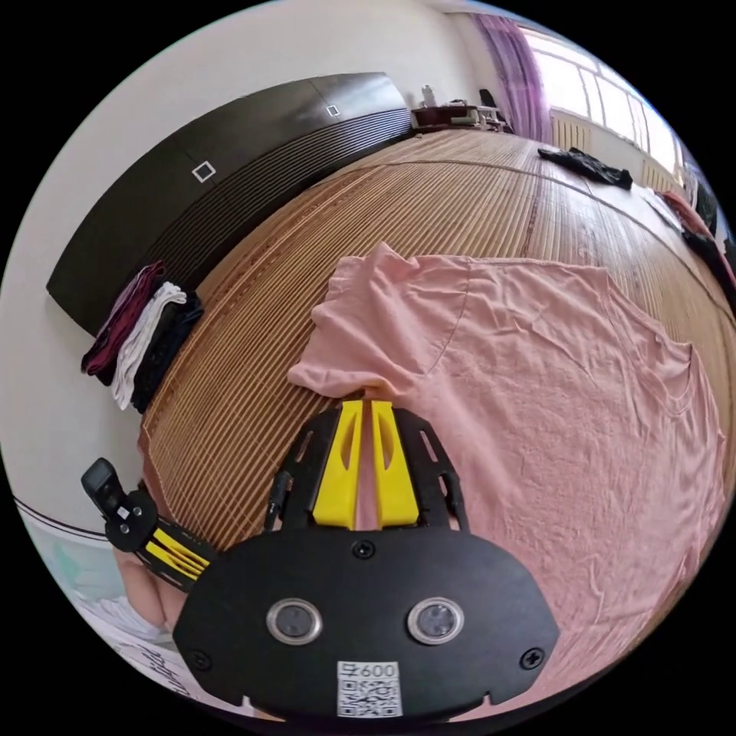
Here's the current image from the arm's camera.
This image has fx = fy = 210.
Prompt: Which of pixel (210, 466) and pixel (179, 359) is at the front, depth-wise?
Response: Pixel (210, 466).

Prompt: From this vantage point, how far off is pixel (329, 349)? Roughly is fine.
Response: 24 centimetres.

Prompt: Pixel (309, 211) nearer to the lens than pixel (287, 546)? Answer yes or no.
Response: No.

